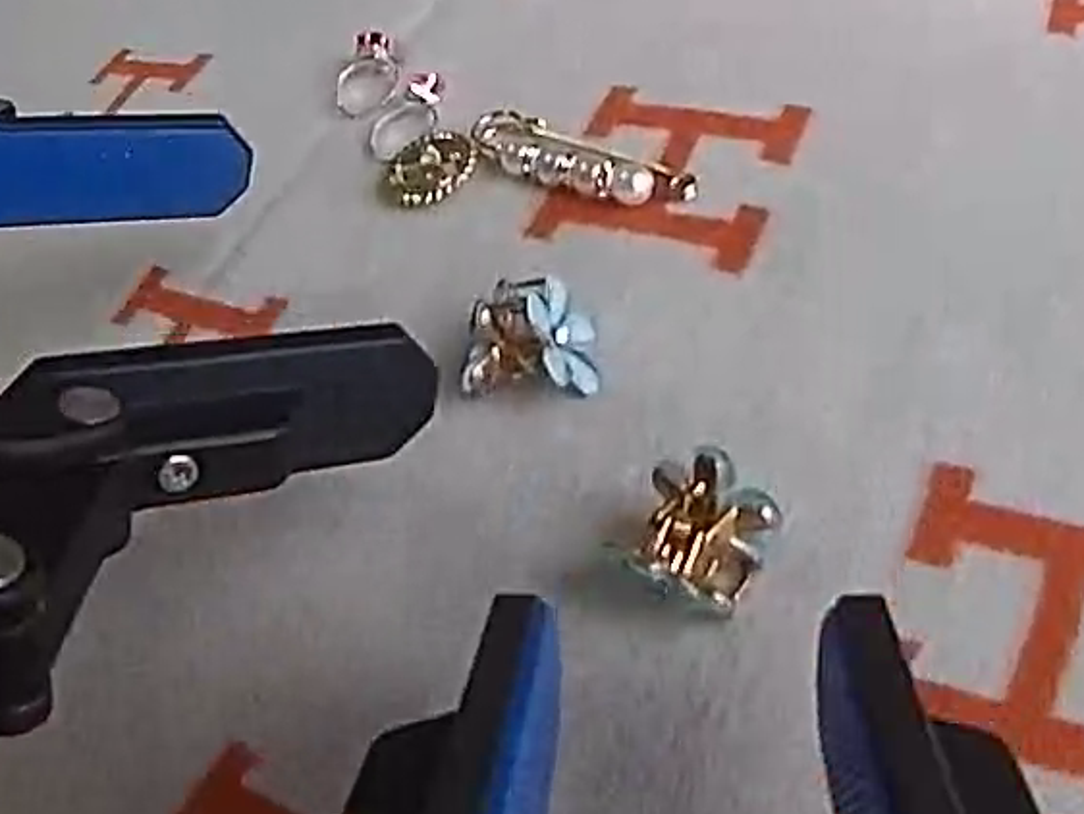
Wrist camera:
[request] What's the gold-and-pale-blue flower hair clip's width?
[reply] roughly 1.6 centimeters
[request] The gold-and-pale-blue flower hair clip is how far from the camera?
[reply] roughly 15.4 centimeters
